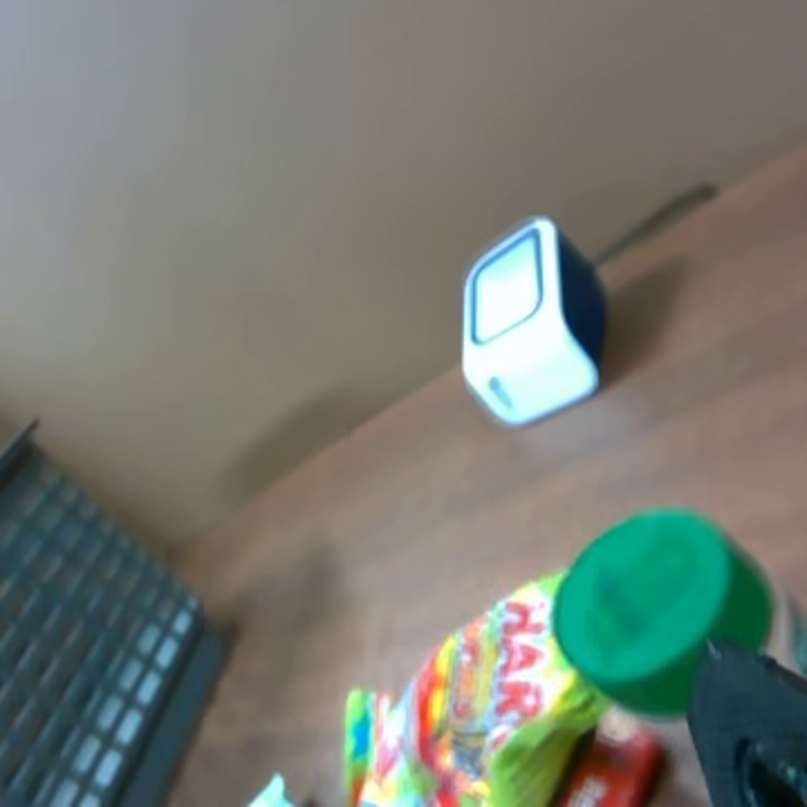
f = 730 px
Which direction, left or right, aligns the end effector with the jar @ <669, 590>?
right
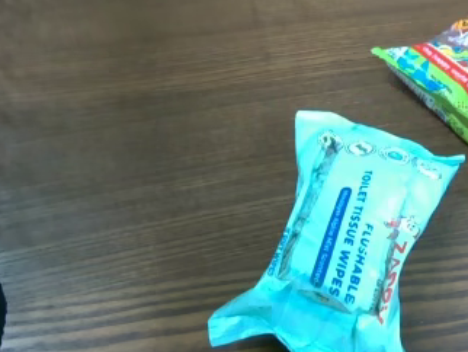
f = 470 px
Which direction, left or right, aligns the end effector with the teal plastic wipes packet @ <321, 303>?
right
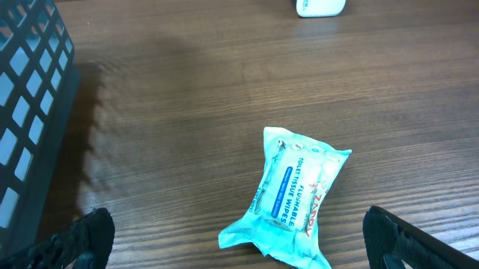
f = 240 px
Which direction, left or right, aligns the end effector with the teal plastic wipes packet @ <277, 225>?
right
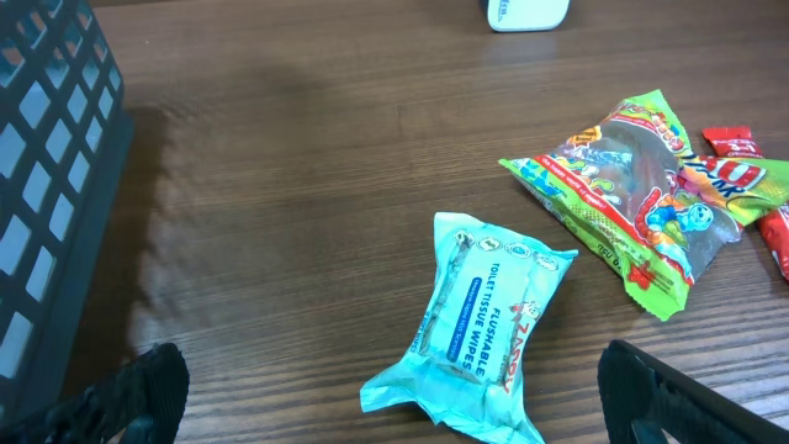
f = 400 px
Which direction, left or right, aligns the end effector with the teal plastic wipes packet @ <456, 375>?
right
